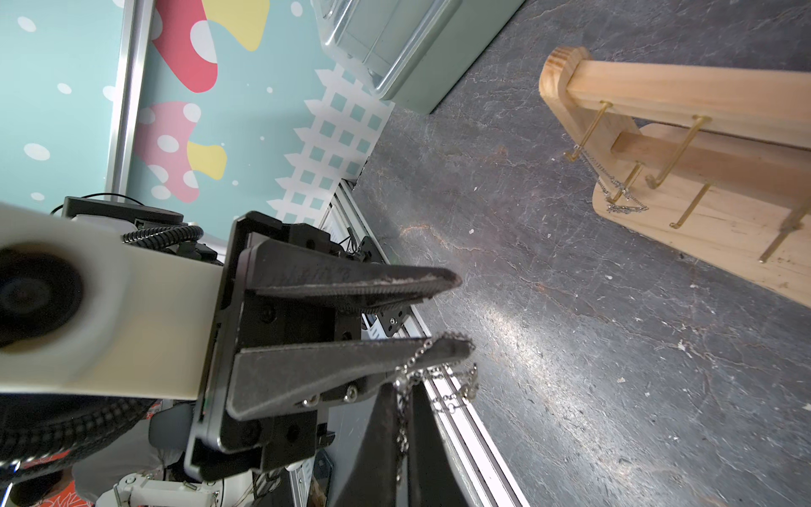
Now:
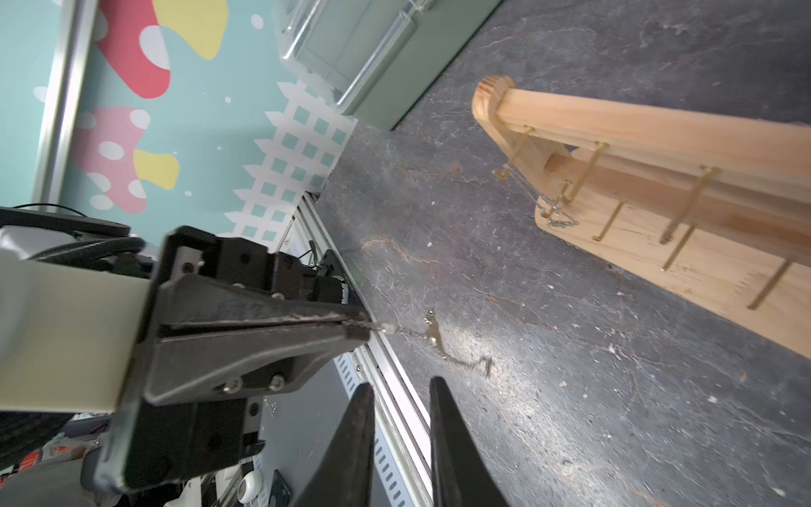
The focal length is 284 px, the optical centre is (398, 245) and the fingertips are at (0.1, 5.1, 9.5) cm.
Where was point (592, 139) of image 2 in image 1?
[688, 113]
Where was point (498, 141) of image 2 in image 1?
[563, 120]
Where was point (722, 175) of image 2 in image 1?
out of view
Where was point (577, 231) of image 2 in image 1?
[643, 217]
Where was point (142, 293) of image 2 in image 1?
[218, 280]
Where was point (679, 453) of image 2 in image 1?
[762, 462]
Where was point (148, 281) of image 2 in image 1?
[221, 268]
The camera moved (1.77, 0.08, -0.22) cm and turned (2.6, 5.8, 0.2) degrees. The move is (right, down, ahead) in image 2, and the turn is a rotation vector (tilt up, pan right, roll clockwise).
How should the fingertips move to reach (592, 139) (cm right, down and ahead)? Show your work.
In image 1: (688, 113)
Lens distortion: small
Corrected for the turn = (688, 113) rotated by (-2.6, -5.8, -0.2) degrees = (630, 138)
Shift in x = 630 - 592 = 38 px
Pixels from centre = 630 - 398 = 232 px
Depth = (focal length * move right - pixels from centre * move ahead) / shift = (284 * 1.77 - 232 * (-0.22)) / 38 = (502.68 - (-51.04)) / 38 = 553.72 / 38 = 14.6 cm
Right of the camera ~ 10.0 cm
Down from the camera ~ -5.1 cm
From the fingertips = (right, down, depth) - fingertips = (10.0, -5.1, 14.6) - (0.1, 5.1, 9.5) = (9.9, -10.2, 5.1) cm
Is that point where the fingertips would close? no
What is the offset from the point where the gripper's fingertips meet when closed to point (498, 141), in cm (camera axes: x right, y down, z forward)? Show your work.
In image 1: (563, 120)
Lens distortion: small
Corrected for the turn = (563, 120) rotated by (-2.6, -5.8, -0.2) degrees = (524, 140)
Shift in x = 524 - 498 = 26 px
Pixels from centre = 524 - 398 = 126 px
Depth = (focal length * move right - pixels from centre * move ahead) / shift = (284 * 1.77 - 126 * (-0.22)) / 26 = (502.68 - (-27.72)) / 26 = 530.4 / 26 = 20.4 cm
Right of the camera ~ 7.2 cm
Down from the camera ~ -6.9 cm
From the fingertips = (right, down, depth) - fingertips = (7.2, -6.9, 20.4) - (0.1, 5.1, 9.5) = (7.1, -12.0, 10.9) cm
Is that point where the fingertips would close? no
